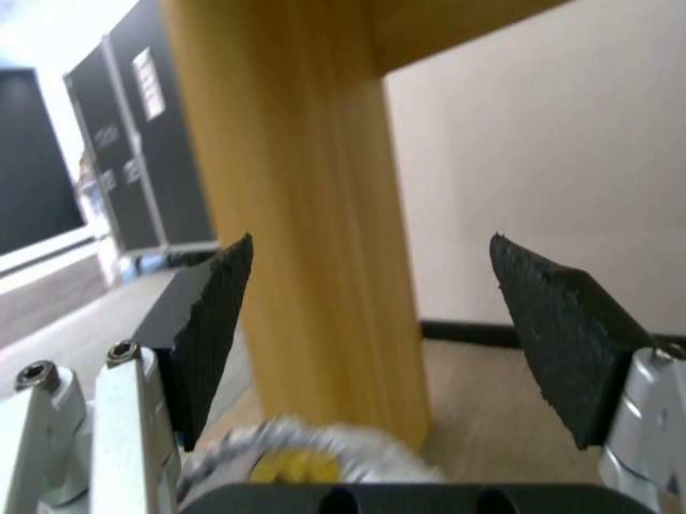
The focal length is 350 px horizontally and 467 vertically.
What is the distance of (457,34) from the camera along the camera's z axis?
0.412m

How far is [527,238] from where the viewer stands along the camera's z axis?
0.788 meters

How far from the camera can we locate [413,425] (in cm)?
63.2

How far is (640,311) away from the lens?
725 mm

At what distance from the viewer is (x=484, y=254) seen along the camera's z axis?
33.50 inches

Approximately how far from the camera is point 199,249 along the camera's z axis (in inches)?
90.70

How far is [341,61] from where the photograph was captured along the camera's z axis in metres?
0.450
